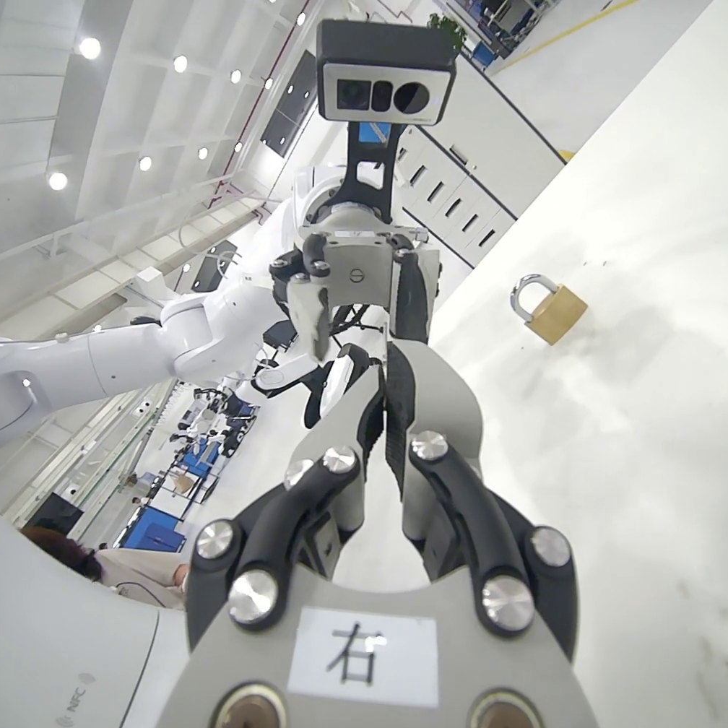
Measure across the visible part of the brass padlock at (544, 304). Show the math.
True size: about 4.4 cm
Endpoints: (527, 327), (561, 284)
Apparent size = sqrt((561 - 527)^2 + (327 - 284)^2) = 55 px
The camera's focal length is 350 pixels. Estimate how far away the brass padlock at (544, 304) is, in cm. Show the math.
Depth = focal length * true size / apparent size = 350 * 4.4 / 55 = 28.0 cm
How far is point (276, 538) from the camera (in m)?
0.066
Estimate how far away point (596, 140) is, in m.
0.414
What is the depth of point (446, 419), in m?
0.091
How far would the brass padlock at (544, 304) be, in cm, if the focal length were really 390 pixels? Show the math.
Depth = focal length * true size / apparent size = 390 * 4.4 / 55 = 31.2 cm
